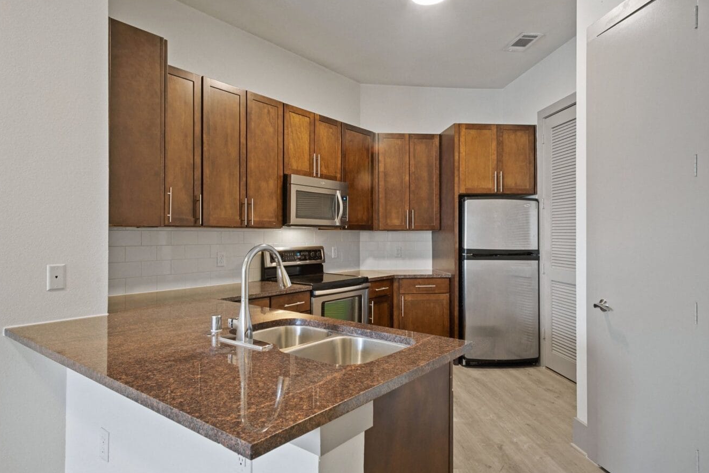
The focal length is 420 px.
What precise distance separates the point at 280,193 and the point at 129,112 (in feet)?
4.35

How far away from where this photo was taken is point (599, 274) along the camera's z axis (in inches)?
88.9

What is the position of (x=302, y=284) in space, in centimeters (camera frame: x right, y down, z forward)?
(-40, 37, 322)

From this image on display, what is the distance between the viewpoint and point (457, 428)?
2728mm

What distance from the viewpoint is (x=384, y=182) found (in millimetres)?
4332

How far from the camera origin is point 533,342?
400 centimetres

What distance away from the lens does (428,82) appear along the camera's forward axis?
4582 millimetres

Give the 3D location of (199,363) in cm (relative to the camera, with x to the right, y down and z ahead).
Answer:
(-43, 35, 117)

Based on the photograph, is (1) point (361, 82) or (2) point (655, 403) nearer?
(2) point (655, 403)

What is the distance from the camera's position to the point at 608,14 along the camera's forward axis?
221cm

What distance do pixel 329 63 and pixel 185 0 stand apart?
1447 millimetres

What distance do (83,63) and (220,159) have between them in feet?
3.54

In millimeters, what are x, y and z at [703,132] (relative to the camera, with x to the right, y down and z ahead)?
(1383, -412, 1687)

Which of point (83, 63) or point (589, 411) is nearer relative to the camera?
point (83, 63)

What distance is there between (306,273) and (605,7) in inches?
113

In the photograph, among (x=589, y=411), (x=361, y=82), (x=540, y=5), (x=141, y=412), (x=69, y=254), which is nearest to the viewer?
(x=141, y=412)

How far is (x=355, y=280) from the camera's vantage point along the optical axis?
359 cm

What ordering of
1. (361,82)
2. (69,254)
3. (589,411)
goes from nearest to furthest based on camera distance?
(69,254) < (589,411) < (361,82)

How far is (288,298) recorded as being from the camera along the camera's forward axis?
9.90 ft

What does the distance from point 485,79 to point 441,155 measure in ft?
3.11

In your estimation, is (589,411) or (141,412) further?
(589,411)

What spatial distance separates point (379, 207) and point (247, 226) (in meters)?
1.65

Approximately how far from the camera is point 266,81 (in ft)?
11.9
